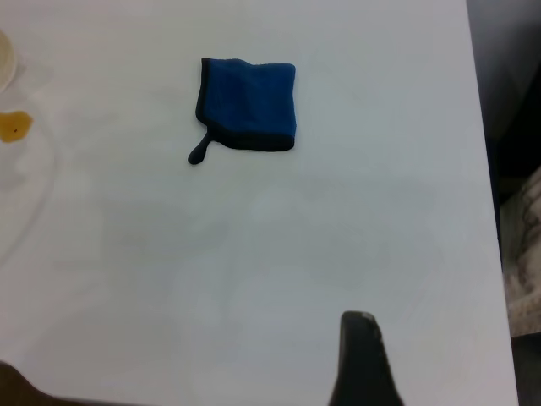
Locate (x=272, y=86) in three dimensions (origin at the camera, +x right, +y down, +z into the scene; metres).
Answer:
(0.008, -0.139, 0.593)

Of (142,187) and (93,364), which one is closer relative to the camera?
(93,364)

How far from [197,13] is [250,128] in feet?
0.671

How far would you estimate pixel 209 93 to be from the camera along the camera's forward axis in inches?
23.20

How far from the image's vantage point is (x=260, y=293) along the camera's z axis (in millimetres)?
489

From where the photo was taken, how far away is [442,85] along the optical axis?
1.991 feet

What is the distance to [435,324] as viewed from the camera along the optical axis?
0.475 meters

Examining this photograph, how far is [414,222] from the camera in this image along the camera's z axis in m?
0.523

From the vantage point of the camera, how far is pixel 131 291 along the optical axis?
49.0 centimetres

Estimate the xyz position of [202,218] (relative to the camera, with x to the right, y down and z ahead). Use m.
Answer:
(-0.065, 0.012, 0.526)

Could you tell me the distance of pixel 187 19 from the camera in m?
0.659

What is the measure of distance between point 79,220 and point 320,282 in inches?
9.90

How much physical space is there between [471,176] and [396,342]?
0.663ft

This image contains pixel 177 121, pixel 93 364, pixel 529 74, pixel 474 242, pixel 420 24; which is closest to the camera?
pixel 93 364

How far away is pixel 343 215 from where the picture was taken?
52.7cm

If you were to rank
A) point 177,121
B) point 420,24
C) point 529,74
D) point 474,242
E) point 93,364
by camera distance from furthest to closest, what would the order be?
point 529,74, point 420,24, point 177,121, point 474,242, point 93,364

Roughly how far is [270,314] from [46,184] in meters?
0.274

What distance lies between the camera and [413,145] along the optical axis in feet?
1.862

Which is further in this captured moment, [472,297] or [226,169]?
[226,169]

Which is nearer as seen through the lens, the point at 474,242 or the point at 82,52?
the point at 474,242

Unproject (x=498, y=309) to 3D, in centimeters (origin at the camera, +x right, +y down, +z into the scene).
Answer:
(21.5, 9.5, 48.1)

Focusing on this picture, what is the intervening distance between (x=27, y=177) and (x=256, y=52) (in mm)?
300

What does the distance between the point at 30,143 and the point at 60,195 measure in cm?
8.0
